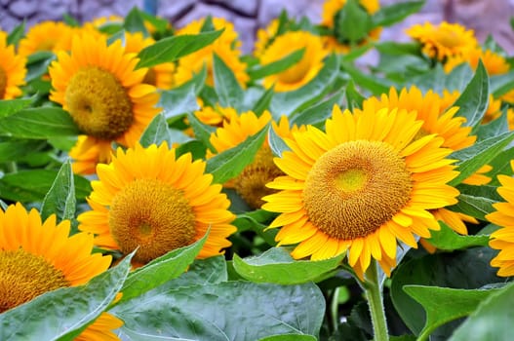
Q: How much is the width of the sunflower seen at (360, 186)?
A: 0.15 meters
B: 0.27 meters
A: A
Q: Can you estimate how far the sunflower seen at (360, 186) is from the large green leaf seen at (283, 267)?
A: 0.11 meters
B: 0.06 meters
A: A
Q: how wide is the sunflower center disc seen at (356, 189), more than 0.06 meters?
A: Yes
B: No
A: A
